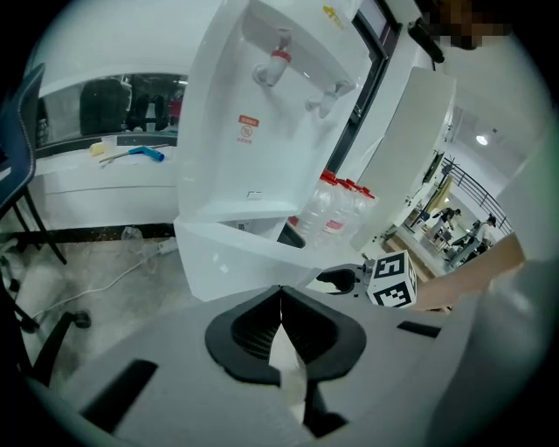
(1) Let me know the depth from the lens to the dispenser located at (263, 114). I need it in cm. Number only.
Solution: 17.9
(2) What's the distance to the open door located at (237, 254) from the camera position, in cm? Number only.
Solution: 23.5
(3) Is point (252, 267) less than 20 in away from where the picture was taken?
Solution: yes
